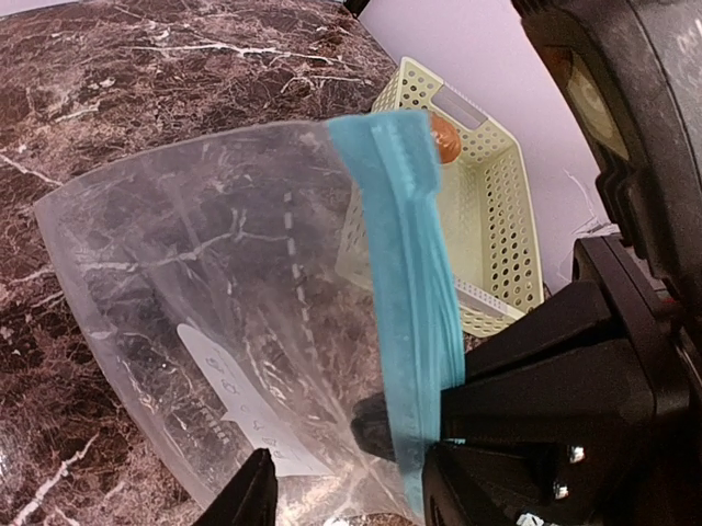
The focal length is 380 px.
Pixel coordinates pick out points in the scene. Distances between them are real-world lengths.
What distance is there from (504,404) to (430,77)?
444mm

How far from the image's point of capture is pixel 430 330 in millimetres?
73

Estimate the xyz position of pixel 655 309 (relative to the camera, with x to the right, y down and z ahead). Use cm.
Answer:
(7.8, 1.1, 7.0)

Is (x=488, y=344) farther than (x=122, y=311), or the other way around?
(x=122, y=311)

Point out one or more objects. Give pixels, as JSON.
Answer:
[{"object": "bag", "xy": [230, 307]}]

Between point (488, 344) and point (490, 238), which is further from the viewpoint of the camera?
point (490, 238)

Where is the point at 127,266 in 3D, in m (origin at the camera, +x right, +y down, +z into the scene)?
(-0.156, 0.002, 0.245)

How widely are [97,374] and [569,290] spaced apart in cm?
26.1

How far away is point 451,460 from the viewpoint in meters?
0.08

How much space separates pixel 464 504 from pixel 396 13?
29.97 inches

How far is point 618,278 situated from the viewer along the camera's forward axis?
3.25 inches

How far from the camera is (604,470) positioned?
63 millimetres

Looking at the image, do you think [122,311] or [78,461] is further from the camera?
[122,311]

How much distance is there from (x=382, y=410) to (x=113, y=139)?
12.18 inches

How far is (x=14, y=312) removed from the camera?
0.19 metres

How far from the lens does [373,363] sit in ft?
0.98

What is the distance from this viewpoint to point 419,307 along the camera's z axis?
71 millimetres

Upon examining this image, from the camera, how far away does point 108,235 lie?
24.6 cm
